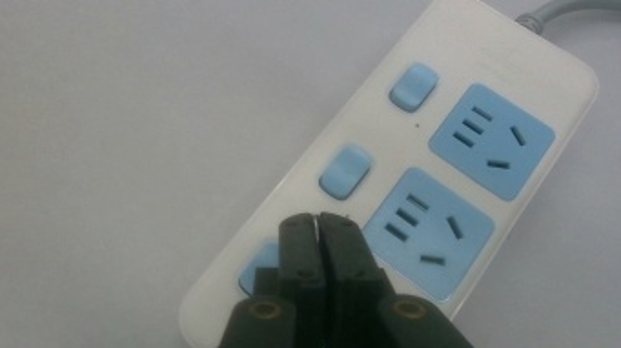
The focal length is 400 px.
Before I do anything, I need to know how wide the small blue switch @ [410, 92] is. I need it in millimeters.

roughly 11mm

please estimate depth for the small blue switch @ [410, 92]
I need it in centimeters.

roughly 14.0cm

